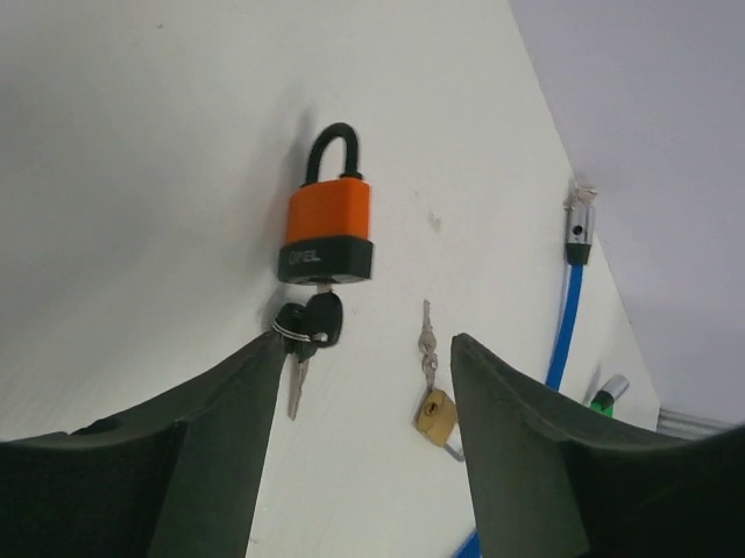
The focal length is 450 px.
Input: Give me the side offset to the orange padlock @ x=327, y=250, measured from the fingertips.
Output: left 1.5 centimetres
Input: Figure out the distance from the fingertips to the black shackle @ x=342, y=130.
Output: 10.0 centimetres
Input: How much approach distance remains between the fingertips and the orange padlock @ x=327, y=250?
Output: 4.6 centimetres
